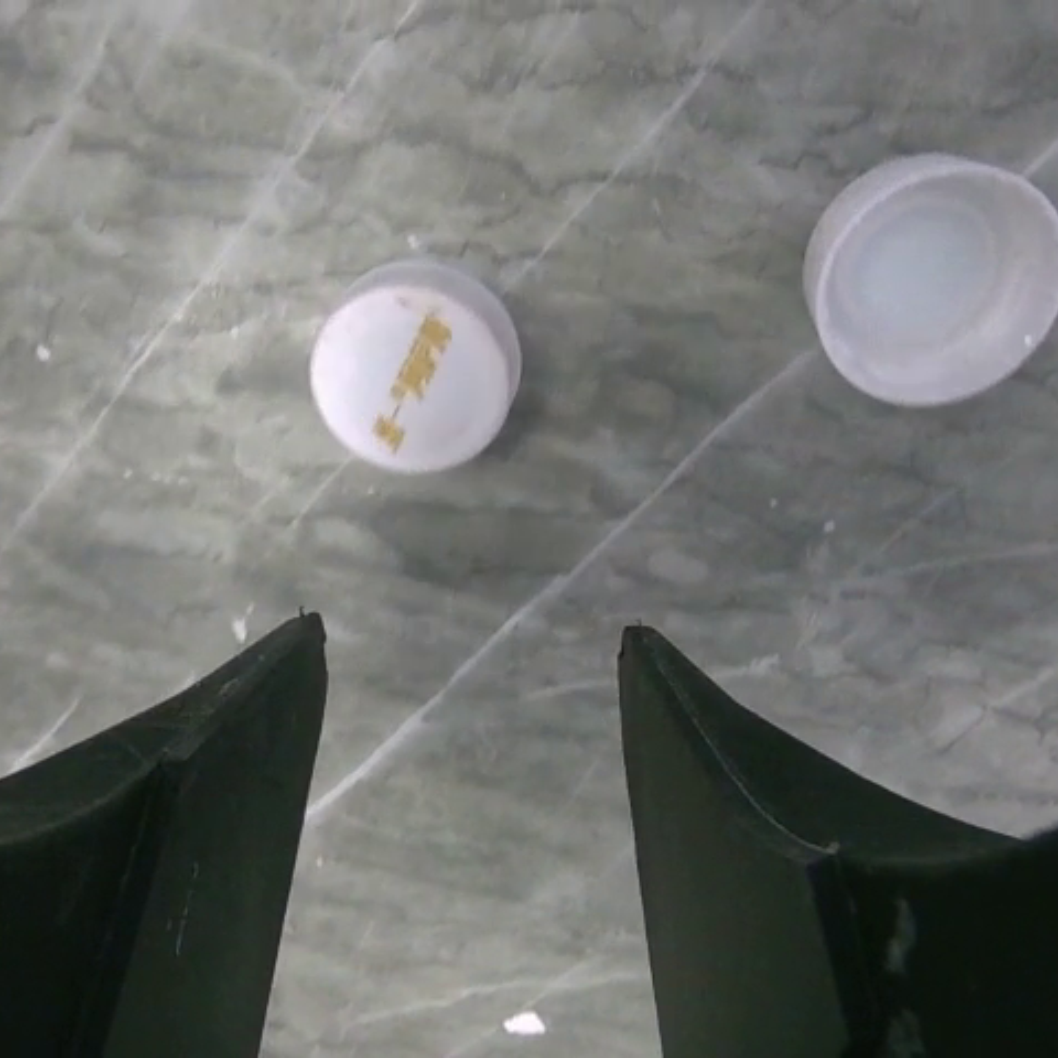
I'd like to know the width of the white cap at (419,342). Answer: 1.1 inches
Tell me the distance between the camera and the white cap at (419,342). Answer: 5.3 inches
